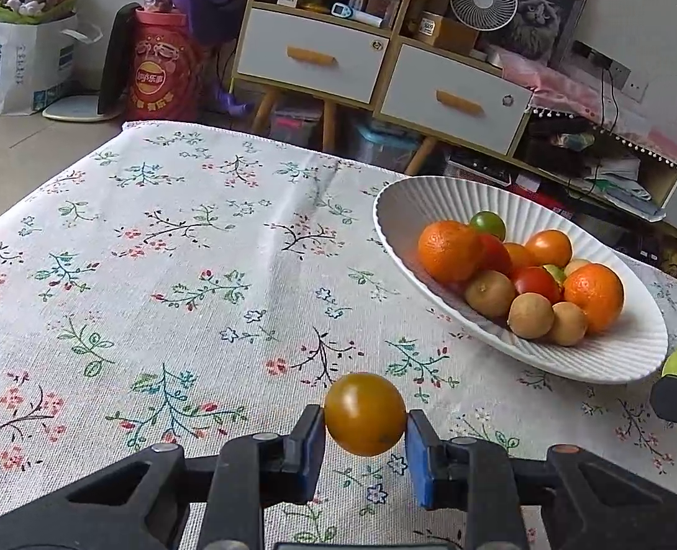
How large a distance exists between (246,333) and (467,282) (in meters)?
0.123

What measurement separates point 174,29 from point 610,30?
129.4 centimetres

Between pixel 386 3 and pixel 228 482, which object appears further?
pixel 386 3

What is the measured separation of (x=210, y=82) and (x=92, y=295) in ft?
3.957

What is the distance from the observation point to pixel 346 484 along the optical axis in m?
0.167

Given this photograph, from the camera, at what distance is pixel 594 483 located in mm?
79

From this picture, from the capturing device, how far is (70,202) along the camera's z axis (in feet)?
0.900

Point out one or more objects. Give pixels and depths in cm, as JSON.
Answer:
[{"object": "counter", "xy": [130, 285], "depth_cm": 22.6}, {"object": "orange tomato", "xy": [366, 413], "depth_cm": 13.9}]

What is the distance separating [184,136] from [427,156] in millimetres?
933

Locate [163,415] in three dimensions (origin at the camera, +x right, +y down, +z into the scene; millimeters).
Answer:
(-71, 55, 171)

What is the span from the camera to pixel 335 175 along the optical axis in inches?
15.61

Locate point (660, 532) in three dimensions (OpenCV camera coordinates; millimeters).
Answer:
(50, 39, 50)

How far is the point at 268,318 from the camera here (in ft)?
0.758

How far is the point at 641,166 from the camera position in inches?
47.72

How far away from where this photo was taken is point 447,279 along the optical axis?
0.246m

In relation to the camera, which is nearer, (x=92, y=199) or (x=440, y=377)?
(x=440, y=377)

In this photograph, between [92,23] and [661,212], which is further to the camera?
[92,23]

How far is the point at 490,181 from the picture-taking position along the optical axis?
1207 millimetres
